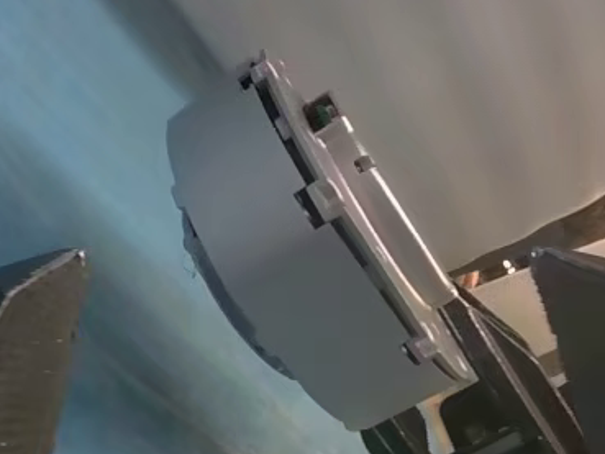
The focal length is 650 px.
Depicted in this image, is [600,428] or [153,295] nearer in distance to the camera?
[600,428]

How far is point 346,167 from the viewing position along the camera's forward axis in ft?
0.45

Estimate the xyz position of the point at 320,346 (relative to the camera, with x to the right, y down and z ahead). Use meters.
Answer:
(0.003, 0.024, 0.131)

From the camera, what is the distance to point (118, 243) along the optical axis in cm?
23.5

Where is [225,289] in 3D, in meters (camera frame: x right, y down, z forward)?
(-0.015, 0.012, 0.128)

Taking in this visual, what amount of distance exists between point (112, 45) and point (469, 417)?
10.59 inches

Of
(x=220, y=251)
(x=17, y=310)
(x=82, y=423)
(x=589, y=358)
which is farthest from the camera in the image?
(x=82, y=423)

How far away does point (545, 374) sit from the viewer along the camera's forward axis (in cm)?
18.6

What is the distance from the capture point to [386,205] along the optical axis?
0.14 meters

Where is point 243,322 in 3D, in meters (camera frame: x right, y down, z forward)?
(-0.012, 0.019, 0.132)

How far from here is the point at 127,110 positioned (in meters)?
0.32

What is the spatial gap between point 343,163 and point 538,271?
4.6 centimetres

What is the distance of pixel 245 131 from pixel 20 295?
0.07 metres

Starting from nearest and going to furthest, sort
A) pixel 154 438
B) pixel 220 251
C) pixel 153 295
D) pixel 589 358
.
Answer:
pixel 589 358 → pixel 220 251 → pixel 154 438 → pixel 153 295

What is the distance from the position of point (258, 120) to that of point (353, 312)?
0.04 m

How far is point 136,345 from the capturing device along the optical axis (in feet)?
0.70

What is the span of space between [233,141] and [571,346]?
72 mm

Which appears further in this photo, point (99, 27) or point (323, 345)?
point (99, 27)

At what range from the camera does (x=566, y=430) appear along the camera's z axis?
0.18 m

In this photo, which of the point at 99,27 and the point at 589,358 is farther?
the point at 99,27

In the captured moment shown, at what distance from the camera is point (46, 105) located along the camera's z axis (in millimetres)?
237

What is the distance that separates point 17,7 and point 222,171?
185 millimetres

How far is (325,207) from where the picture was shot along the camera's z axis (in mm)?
123
